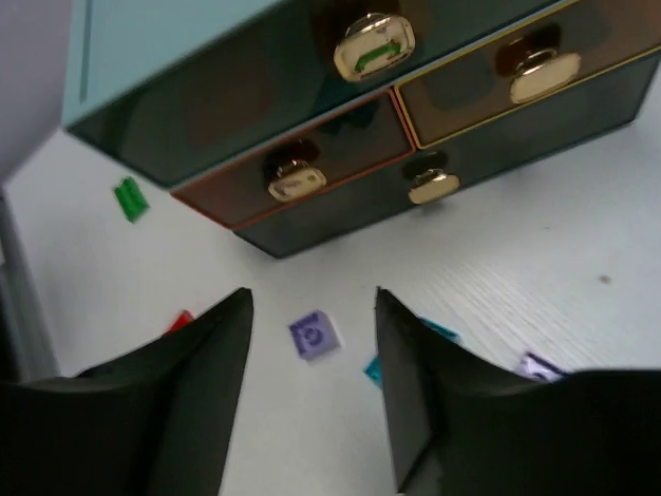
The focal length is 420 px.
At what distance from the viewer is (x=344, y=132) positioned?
0.873 ft

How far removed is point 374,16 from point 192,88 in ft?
0.321

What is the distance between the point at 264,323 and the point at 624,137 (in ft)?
1.139

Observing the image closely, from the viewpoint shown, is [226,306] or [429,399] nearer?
[429,399]

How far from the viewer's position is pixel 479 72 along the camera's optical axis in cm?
24.0

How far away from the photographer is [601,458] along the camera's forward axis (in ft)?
0.103

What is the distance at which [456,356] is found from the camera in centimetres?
8.7

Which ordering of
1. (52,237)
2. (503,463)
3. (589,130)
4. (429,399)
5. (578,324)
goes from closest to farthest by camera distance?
(503,463) < (429,399) < (578,324) < (589,130) < (52,237)

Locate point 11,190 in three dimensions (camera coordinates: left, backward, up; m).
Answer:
(0.534, -0.686, 0.096)

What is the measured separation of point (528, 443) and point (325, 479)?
0.333 meters

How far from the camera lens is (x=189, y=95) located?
0.217 meters

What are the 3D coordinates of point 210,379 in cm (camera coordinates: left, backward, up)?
(2.8, -9.6, -3.1)

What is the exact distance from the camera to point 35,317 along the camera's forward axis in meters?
0.547

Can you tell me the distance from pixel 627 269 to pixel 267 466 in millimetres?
325

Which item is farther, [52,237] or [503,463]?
[52,237]

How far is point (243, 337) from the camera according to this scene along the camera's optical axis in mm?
132

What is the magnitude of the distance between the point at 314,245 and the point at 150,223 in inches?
9.29

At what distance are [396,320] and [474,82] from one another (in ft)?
0.634

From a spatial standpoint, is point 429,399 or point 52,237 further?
point 52,237

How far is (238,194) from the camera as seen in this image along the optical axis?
0.999 feet

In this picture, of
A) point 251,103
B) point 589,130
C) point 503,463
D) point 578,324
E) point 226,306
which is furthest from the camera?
point 589,130

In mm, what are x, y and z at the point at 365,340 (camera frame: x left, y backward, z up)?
(-30, -355, -80)

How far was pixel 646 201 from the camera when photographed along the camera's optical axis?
305mm
